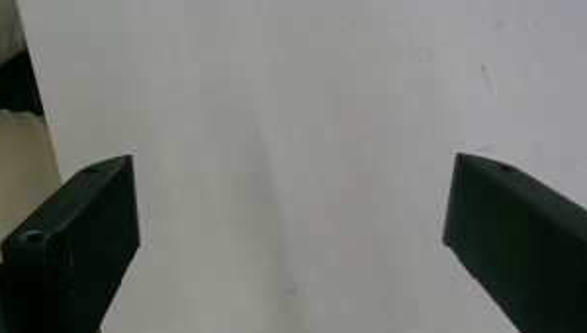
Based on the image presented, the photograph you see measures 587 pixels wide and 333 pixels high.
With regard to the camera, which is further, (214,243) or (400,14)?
(400,14)

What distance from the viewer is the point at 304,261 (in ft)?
0.735

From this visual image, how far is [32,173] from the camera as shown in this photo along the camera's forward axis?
332 millimetres

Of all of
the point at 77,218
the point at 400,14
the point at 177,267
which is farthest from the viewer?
the point at 400,14

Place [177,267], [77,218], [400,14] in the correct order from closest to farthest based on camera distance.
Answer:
[77,218] < [177,267] < [400,14]

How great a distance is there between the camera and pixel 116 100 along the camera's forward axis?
0.219 meters

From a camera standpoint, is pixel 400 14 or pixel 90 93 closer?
pixel 90 93

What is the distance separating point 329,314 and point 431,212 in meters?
0.076

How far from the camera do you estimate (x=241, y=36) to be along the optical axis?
0.229 m

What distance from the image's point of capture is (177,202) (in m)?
0.218

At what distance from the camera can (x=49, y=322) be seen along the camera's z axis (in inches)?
2.57

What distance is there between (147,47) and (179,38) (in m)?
0.018

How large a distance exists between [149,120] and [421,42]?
0.155 metres

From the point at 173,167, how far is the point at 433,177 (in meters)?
0.139

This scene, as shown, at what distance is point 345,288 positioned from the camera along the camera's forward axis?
0.225m

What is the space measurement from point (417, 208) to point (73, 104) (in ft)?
0.628

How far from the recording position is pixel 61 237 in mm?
65

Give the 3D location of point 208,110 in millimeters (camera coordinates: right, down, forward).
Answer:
(-46, -30, 224)

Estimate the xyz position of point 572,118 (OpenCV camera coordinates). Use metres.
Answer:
(0.152, -0.027, 0.247)

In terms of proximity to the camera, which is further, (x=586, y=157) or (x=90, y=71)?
(x=586, y=157)

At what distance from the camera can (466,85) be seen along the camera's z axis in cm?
24.2

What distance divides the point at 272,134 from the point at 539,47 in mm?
157

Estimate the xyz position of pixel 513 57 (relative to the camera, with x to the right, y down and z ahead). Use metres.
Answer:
(0.122, -0.061, 0.246)
